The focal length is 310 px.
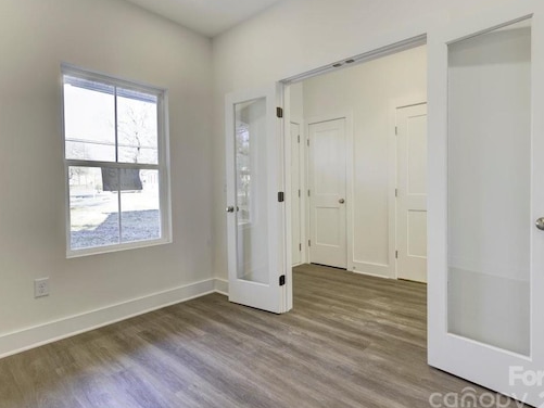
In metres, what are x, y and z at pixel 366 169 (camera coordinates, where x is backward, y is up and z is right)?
(-4.16, 0.47, 1.27)

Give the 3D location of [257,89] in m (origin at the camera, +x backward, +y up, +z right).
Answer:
(-2.86, 1.07, -0.13)

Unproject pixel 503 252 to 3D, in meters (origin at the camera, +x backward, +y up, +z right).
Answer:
(-1.74, -0.27, 1.30)

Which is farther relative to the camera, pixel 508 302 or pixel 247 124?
pixel 247 124

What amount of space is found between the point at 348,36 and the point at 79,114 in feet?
7.42

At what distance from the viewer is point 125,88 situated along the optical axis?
9.41ft

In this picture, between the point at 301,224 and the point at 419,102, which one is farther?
the point at 301,224

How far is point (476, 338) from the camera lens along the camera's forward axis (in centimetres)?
181

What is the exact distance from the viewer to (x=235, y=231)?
3.12 meters

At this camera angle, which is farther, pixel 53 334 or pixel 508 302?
pixel 53 334

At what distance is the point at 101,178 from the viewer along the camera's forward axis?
2736mm

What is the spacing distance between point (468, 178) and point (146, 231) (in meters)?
2.72

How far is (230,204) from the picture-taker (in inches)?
124

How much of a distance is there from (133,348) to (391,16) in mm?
2946

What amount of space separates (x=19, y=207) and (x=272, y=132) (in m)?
2.01

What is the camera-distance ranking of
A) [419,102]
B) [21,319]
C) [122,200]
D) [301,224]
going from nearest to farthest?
[21,319] → [122,200] → [419,102] → [301,224]

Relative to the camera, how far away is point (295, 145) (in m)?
4.73

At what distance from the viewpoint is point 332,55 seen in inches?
94.5

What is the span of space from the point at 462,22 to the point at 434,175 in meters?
0.86

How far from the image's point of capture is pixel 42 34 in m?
2.32

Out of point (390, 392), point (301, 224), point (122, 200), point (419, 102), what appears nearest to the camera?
point (390, 392)

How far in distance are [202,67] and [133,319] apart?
2619 mm

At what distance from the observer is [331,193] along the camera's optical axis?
455 cm
